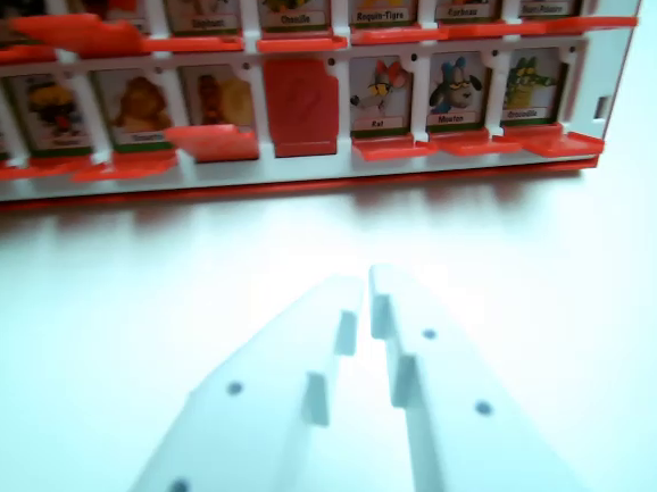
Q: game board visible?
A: yes
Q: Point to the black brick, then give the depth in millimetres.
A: can't see any black brick
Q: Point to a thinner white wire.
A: not in this picture
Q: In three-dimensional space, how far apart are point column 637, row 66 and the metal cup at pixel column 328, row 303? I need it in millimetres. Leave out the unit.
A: not in view
